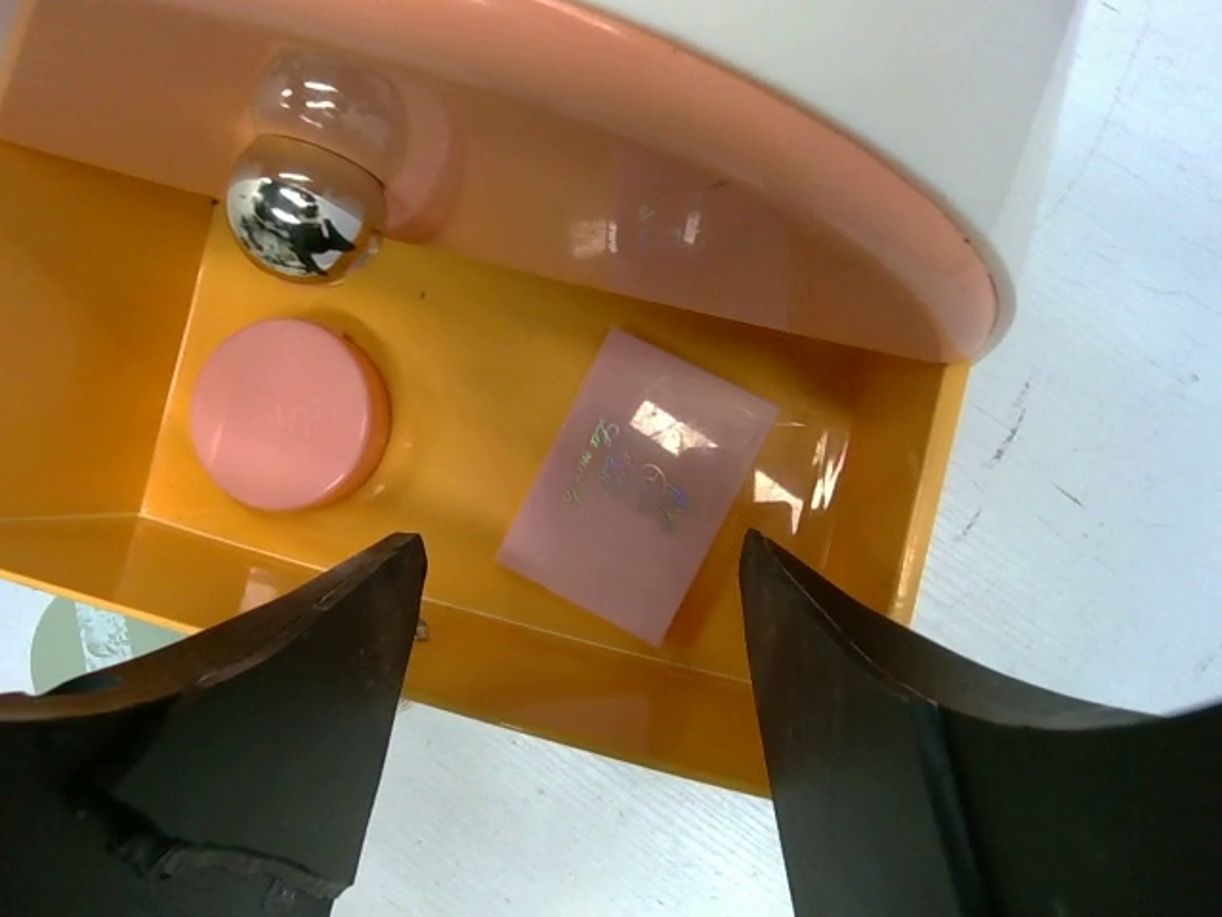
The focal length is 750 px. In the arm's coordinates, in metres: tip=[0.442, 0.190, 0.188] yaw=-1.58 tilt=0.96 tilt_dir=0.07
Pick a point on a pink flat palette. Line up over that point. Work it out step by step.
Pink flat palette: at (640, 476)
Where the gripper would land: (613, 544)
Error right in the image ~ 0.008 m
Error up in the image ~ 0.018 m
Image right, in the arm's axes = (cos(yaw), sin(yaw)) = (cos(-1.58), sin(-1.58)) = (-0.009, -1.000)
Image up, in the arm's axes = (-sin(yaw), cos(yaw)) = (1.000, -0.009)
Move = error right * image right + error up * image up = 0.008 * (-0.009, -1.000) + 0.018 * (1.000, -0.009) = (0.018, -0.008) m
Goal = tip + move = (0.442, 0.190) + (0.018, -0.008) = (0.460, 0.182) m
Distance to move = sqrt(0.018**2 + (-0.008)**2) = 0.01970 m
Lined up before the move (within 0.02 m)? 0.01970 < 0.02, so yes
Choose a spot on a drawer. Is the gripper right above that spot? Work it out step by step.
Drawer: at (573, 669)
Where the gripper would land: (613, 544)
Error right in the image ~ -0.008 m
Error up in the image ~ -0.032 m
Image right, in the arm's axes = (cos(yaw), sin(yaw)) = (cos(-1.58), sin(-1.58)) = (-0.009, -1.000)
Image up, in the arm's axes = (-sin(yaw), cos(yaw)) = (1.000, -0.009)
Move = error right * image right + error up * image up = -0.008 * (-0.009, -1.000) + (-0.032) * (1.000, -0.009) = (-0.032, 0.008) m
Goal = tip + move = (0.442, 0.190) + (-0.032, 0.008) = (0.410, 0.198) m
Distance to move = sqrt((-0.032)**2 + 0.008**2) = 0.033 m
Lined up (within 0.02 m)? 0.033 >= 0.02, so no
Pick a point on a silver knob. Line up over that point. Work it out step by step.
Silver knob: at (302, 214)
Where the gripper would land: (613, 544)
Error right in the image ~ -0.032 m
Error up in the image ~ 0.050 m
Image right, in the arm's axes = (cos(yaw), sin(yaw)) = (cos(-1.58), sin(-1.58)) = (-0.009, -1.000)
Image up, in the arm's axes = (-sin(yaw), cos(yaw)) = (1.000, -0.009)
Move = error right * image right + error up * image up = -0.032 * (-0.009, -1.000) + 0.050 * (1.000, -0.009) = (0.050, 0.032) m
Goal = tip + move = (0.442, 0.190) + (0.050, 0.032) = (0.492, 0.222) m
Distance to move = sqrt(0.050**2 + 0.032**2) = 0.059 m
Lined up before the move (within 0.02 m)? 0.059 >= 0.02, so no
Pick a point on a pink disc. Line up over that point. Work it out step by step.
Pink disc: at (287, 413)
Where the gripper would land: (613, 544)
Error right in the image ~ -0.090 m
Error up in the image ~ 0.035 m
Image right, in the arm's axes = (cos(yaw), sin(yaw)) = (cos(-1.58), sin(-1.58)) = (-0.009, -1.000)
Image up, in the arm's axes = (-sin(yaw), cos(yaw)) = (1.000, -0.009)
Move = error right * image right + error up * image up = -0.090 * (-0.009, -1.000) + 0.035 * (1.000, -0.009) = (0.036, 0.090) m
Goal = tip + move = (0.442, 0.190) + (0.036, 0.090) = (0.478, 0.280) m
Distance to move = sqrt(0.036**2 + 0.090**2) = 0.097 m
Lined up before the move (within 0.02 m)? 0.097 >= 0.02, so no
